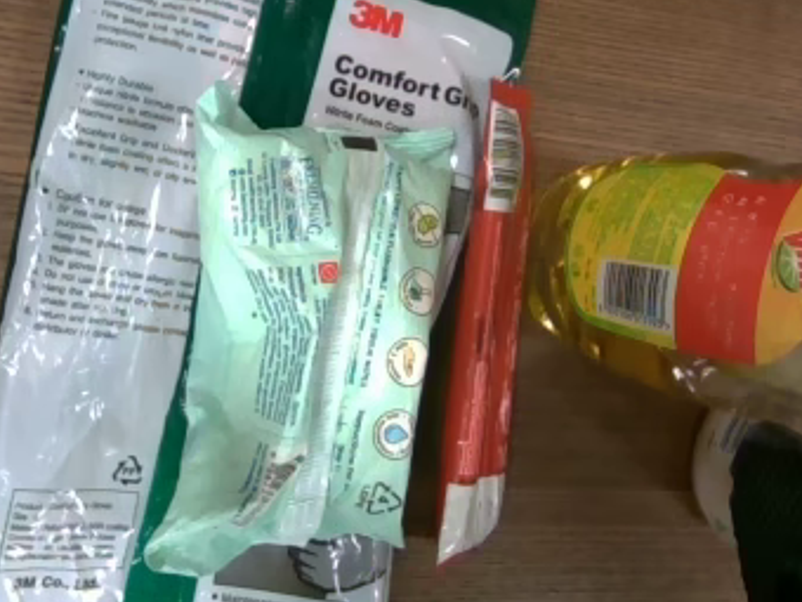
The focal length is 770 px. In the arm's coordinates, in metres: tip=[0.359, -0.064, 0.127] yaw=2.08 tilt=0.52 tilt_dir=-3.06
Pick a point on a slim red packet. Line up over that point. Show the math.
Slim red packet: at (482, 376)
Going straight down, the gripper lands at: (238, 335)
Gap right in the picture: about 0.076 m
Gap up in the picture: about -0.017 m
Picture right, in the arm's axes = (cos(yaw), sin(yaw)) = (cos(2.08), sin(2.08)) = (-0.487, 0.873)
Picture up, in the arm's axes = (-sin(yaw), cos(yaw)) = (-0.873, -0.487)
Move = gap right * picture right + gap up * picture up = 0.076 * (-0.487, 0.873) + (-0.017) * (-0.873, -0.487) = (-0.022, 0.075) m
Target = tip + move = (0.359, -0.064) + (-0.022, 0.075) = (0.337, 0.011) m
Distance to move = sqrt((-0.022)^2 + 0.075^2) = 0.078 m
Lined up already (within 0.02 m)? 0.078 >= 0.02, so no
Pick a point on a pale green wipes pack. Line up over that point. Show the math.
Pale green wipes pack: at (324, 199)
Going straight down, the gripper lands at: (238, 335)
Gap right in the picture: about 0.021 m
Gap up in the picture: about 0.035 m
Picture right, in the arm's axes = (cos(yaw), sin(yaw)) = (cos(2.08), sin(2.08)) = (-0.487, 0.873)
Picture up, in the arm's axes = (-sin(yaw), cos(yaw)) = (-0.873, -0.487)
Move = gap right * picture right + gap up * picture up = 0.021 * (-0.487, 0.873) + 0.035 * (-0.873, -0.487) = (-0.041, 0.001) m
Target = tip + move = (0.359, -0.064) + (-0.041, 0.001) = (0.318, -0.063) m
Distance to move = sqrt((-0.041)^2 + 0.001^2) = 0.041 m
Lined up already (within 0.02 m)? 0.041 >= 0.02, so no
